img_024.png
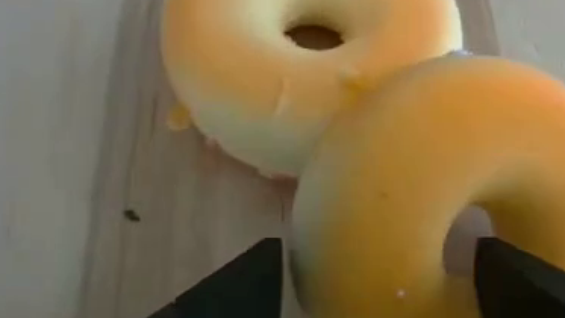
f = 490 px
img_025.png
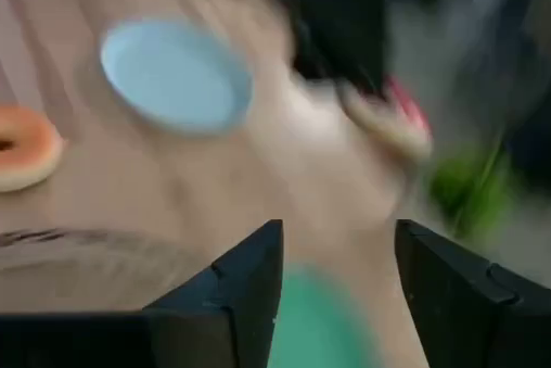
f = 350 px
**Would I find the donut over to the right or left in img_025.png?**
left

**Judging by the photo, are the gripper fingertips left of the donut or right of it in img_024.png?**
left

